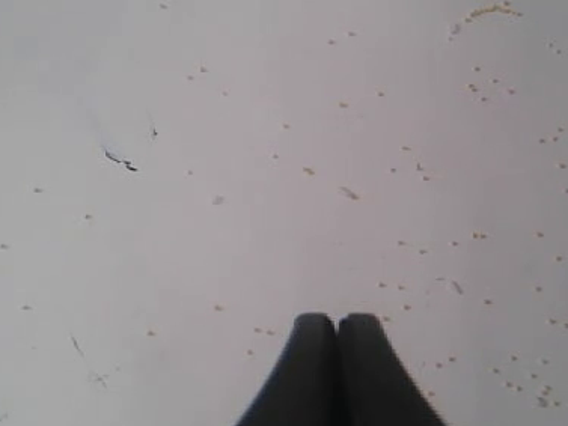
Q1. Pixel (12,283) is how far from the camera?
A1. 28.4 centimeters

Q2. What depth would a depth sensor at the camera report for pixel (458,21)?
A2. 29.6 centimeters

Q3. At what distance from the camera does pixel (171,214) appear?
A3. 28.7 centimeters

